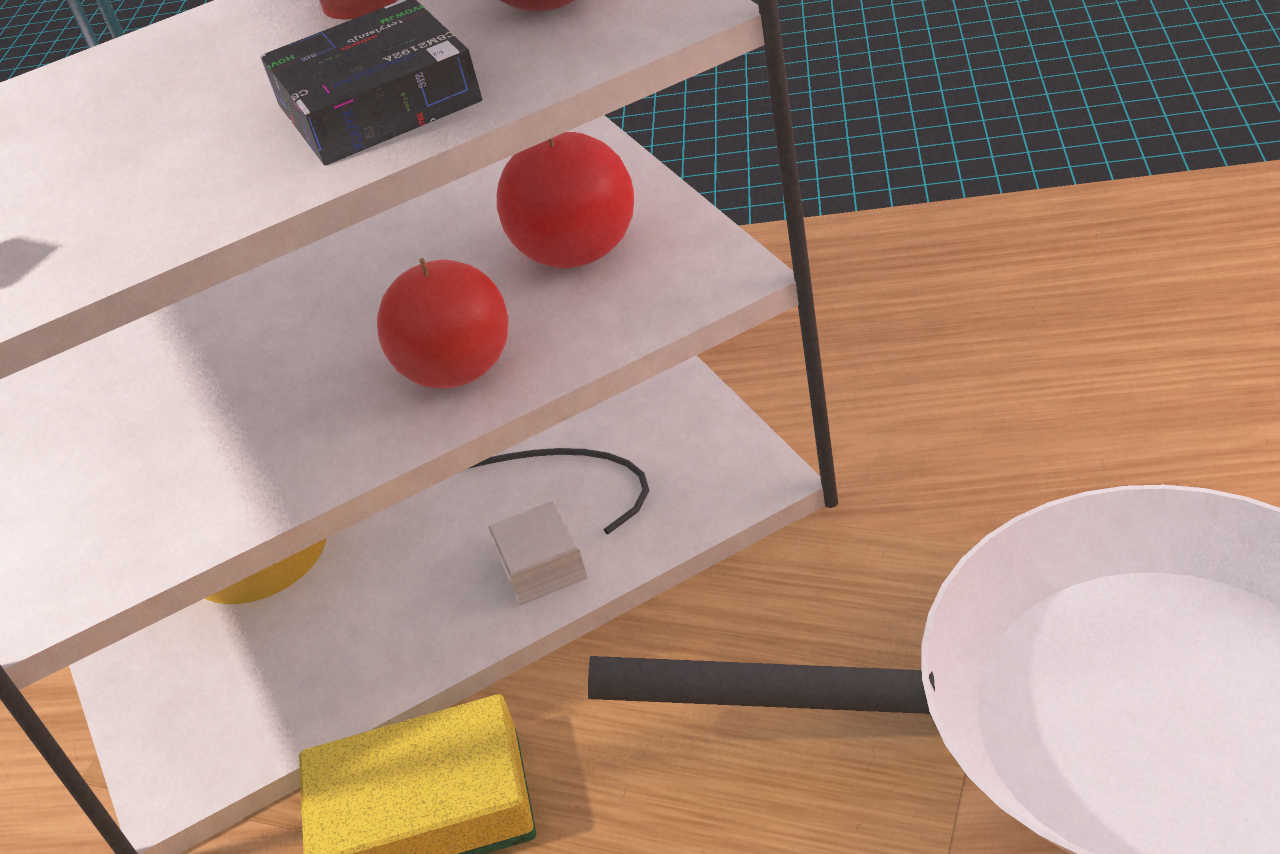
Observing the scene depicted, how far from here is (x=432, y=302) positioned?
0.734 m

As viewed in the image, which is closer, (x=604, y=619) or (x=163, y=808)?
(x=163, y=808)

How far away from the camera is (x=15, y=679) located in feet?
2.251

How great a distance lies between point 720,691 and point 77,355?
420 millimetres

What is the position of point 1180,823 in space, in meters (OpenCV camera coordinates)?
(0.255, 0.187, 0.703)

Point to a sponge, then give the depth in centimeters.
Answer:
(420, 786), 75.8 centimeters

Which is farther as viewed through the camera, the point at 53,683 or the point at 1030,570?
the point at 53,683

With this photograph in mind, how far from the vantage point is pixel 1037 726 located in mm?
756

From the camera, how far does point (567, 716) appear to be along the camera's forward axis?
818mm

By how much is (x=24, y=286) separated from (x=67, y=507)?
0.557 feet

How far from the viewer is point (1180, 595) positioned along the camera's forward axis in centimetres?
80.1

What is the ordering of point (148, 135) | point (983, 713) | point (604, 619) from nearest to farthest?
point (148, 135) < point (983, 713) < point (604, 619)

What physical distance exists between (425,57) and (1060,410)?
1.555 feet

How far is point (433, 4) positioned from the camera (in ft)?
2.488

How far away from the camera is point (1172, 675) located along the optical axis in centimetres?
76.5

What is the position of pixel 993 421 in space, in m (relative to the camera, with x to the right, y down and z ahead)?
(0.221, -0.003, 0.931)

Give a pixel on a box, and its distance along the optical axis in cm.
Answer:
(371, 79), 64.9 cm

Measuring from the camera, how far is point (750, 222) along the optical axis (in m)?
2.513

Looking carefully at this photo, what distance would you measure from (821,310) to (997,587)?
301 mm
